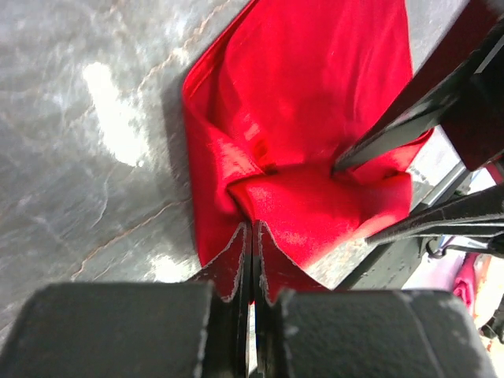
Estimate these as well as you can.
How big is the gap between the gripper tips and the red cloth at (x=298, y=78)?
The red cloth at (x=298, y=78) lies roughly 8.6 centimetres from the fingertips.
